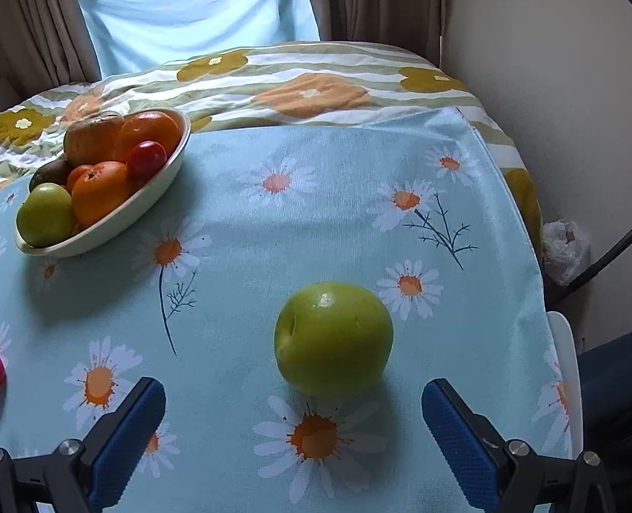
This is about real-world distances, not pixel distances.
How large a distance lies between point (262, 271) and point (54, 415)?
0.18 meters

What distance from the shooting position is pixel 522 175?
0.47 m

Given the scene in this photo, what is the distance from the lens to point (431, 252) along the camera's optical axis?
193 millimetres

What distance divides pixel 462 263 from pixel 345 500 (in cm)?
15.8

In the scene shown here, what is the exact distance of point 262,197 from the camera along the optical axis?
0.742 ft

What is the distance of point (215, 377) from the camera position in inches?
5.85

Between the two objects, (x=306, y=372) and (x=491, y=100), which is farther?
(x=491, y=100)

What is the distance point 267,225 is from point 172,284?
7.6cm

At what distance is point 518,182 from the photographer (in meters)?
0.47

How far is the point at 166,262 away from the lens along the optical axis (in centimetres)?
19.4

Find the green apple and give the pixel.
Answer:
[333,337]

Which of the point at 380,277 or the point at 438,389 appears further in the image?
the point at 380,277

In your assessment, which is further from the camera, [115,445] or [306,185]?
[306,185]

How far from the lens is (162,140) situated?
219 millimetres

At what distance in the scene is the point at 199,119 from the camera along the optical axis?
630mm

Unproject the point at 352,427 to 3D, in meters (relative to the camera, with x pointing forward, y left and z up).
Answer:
(0.132, -0.019, -0.083)

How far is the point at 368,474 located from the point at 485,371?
0.281ft

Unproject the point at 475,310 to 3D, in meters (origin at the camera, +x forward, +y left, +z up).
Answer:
(0.168, -0.098, -0.030)
